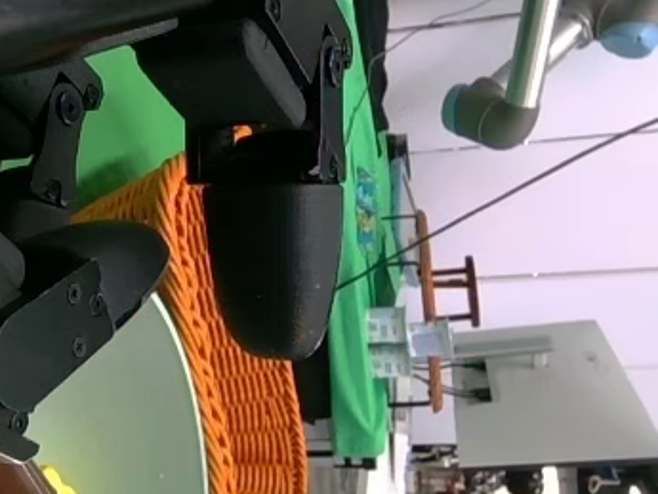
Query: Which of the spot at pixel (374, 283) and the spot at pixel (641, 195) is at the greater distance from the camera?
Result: spot at pixel (641, 195)
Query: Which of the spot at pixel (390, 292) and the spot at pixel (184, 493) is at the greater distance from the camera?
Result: spot at pixel (390, 292)
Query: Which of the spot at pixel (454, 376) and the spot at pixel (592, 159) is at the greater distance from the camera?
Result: spot at pixel (592, 159)
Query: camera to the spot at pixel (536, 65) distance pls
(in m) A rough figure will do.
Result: 1.5
